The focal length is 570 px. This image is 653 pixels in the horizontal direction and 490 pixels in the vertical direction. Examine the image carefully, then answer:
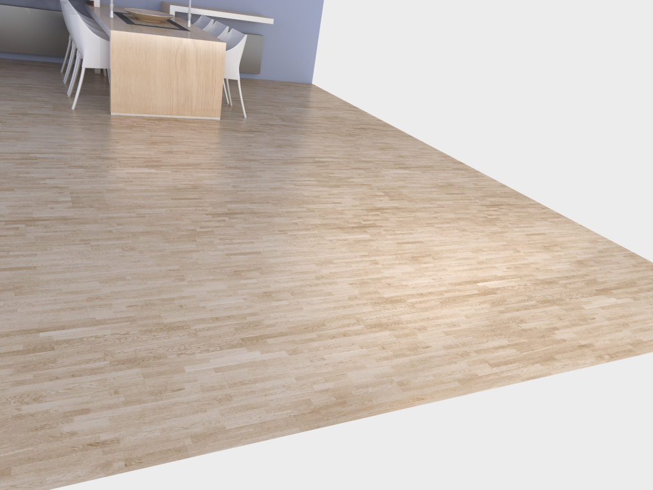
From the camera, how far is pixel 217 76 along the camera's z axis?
5308 millimetres

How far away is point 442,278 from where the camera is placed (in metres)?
3.11

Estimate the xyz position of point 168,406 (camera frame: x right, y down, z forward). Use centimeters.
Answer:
(-53, 54, 190)

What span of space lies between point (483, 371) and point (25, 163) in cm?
311

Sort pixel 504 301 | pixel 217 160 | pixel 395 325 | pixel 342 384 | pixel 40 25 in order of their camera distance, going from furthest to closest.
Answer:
pixel 40 25
pixel 217 160
pixel 504 301
pixel 395 325
pixel 342 384

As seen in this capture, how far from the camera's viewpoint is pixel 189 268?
2.77m

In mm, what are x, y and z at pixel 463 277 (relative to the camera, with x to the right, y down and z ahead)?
(769, 184, 3163)

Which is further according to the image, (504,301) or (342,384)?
(504,301)

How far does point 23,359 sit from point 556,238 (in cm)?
337

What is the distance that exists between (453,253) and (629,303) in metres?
1.01

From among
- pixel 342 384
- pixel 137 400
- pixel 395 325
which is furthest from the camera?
pixel 395 325

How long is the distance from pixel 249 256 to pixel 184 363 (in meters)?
0.96

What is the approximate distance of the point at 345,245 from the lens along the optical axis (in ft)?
10.8

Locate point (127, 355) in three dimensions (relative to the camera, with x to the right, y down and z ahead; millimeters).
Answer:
(-741, 412, 2104)

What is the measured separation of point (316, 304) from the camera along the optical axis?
8.69 ft

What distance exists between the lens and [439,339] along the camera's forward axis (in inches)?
100

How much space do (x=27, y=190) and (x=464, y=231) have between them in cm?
274

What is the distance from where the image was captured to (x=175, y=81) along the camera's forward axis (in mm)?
5166

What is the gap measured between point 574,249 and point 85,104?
435cm

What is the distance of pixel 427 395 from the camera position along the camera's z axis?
2.17m

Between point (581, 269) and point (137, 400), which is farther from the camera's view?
point (581, 269)

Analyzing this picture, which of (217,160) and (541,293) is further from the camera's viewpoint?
(217,160)

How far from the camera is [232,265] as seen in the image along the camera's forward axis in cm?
286
